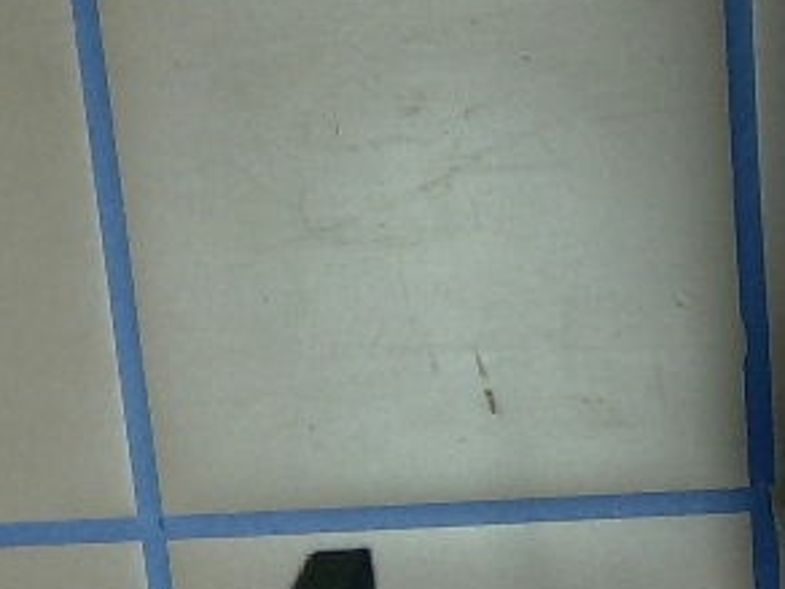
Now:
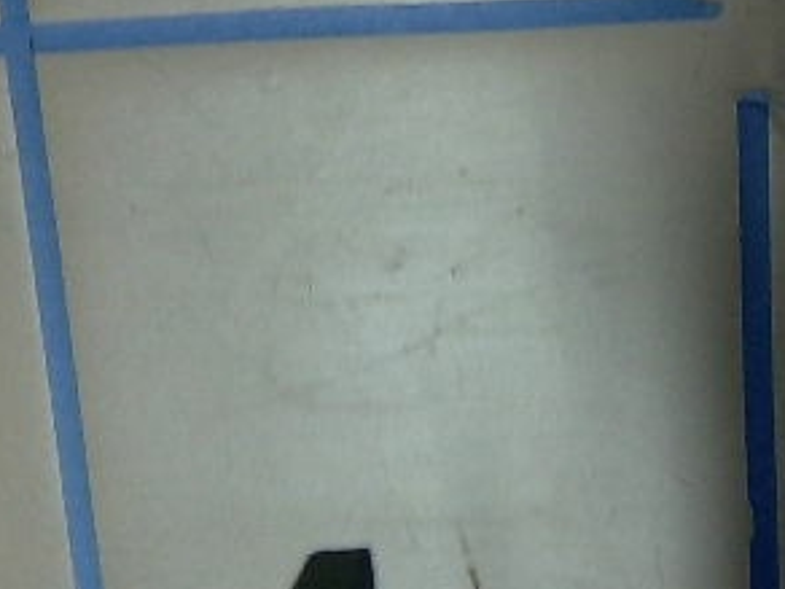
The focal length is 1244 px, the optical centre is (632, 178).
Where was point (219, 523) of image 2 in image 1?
[258, 355]
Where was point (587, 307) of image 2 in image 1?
[589, 145]
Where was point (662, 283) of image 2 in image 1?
[657, 120]
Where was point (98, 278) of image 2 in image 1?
[146, 128]
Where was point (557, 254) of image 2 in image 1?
[561, 95]
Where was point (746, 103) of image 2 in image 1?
out of view
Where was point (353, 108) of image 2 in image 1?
out of view
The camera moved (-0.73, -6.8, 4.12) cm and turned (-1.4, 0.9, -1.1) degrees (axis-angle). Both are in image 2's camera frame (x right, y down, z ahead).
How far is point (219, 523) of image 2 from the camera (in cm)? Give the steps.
Match in image 1: (258, 355)
Lens distortion: small
Corrected for the turn = (258, 355) rotated by (1.4, -0.9, 1.1) degrees = (235, 317)
Shift in y = 317 - 523 = -206 px
Pixels from centre = 317 - 178 = 139 px
Depth = (focal length * move down - pixels from centre * move ahead) / shift = (1244 * (-6.8) - 139 * 4.12) / (-206) = (-8459.2 - 572.68) / (-206) = -9031.88 / (-206) = 43.8 cm
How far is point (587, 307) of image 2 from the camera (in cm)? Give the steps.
Match in image 1: (589, 145)
Lens distortion: small
Corrected for the turn = (589, 145) rotated by (1.4, -0.9, 1.1) degrees = (570, 114)
Shift in y = 114 - 307 = -193 px
Pixels from centre = 114 - 178 = -64 px
Depth = (focal length * move down - pixels from centre * move ahead) / shift = (1244 * (-6.8) - (-64) * 4.12) / (-193) = (-8459.2 - (-263.68)) / (-193) = -8195.52 / (-193) = 42.5 cm
